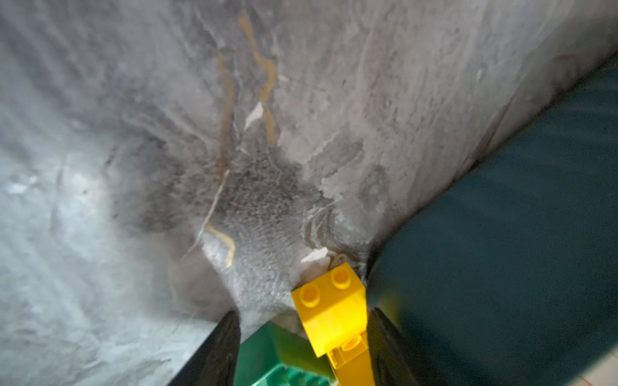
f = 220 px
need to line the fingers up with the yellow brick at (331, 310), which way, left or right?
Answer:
Right.
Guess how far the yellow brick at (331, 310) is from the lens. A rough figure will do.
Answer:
About 10 cm.
